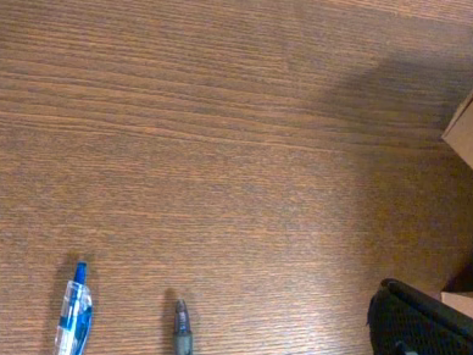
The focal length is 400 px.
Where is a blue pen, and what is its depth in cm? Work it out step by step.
Position in the image: (74, 326)
Edge pixels: (60, 320), (90, 326)
Size in the image = sqrt((90 - 60)^2 + (326 - 320)^2) = 31 px
Physical size ≈ 1.6 cm
Depth = focal length * physical size / size in the image = 400 * 1.6 / 31 = 20.6 cm
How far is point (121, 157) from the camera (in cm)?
22.9
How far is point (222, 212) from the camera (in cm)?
23.7
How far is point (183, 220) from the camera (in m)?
0.232
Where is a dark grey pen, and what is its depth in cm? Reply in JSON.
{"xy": [182, 333], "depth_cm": 21.8}
